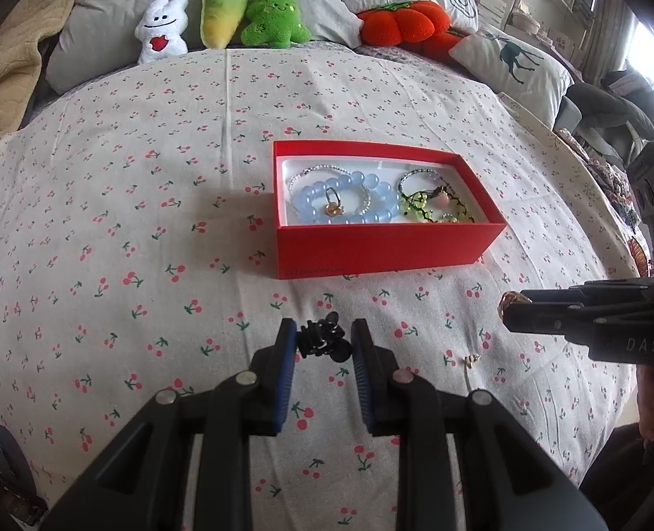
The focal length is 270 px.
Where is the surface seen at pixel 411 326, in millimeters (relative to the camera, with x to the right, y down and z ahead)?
(61, 44, 182)

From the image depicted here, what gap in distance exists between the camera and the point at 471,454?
52 mm

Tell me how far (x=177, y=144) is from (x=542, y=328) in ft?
1.159

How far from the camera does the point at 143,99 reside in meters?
0.255

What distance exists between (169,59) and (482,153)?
0.546 m

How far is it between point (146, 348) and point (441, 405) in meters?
0.165

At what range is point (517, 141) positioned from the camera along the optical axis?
16.00 inches

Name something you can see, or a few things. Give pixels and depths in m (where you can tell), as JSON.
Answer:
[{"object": "red box", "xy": [391, 248], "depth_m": 0.178}, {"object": "small black hair clip", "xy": [323, 339], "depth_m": 0.116}, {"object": "cherry-print sheet", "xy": [117, 248], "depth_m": 0.165}, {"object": "small gold ring", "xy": [333, 204]}]

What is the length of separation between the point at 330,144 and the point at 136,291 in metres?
0.186

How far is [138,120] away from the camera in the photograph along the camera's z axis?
0.250 metres

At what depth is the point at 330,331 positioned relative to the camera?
120 mm

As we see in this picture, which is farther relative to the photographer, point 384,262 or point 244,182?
point 244,182

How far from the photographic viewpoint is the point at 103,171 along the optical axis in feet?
0.662

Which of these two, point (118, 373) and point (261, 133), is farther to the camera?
point (261, 133)

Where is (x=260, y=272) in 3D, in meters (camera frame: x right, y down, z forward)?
(-0.047, 0.005, 0.186)

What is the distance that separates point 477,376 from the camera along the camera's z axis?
165 mm

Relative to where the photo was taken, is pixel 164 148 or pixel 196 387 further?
pixel 164 148

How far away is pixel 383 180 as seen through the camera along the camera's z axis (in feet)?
0.690
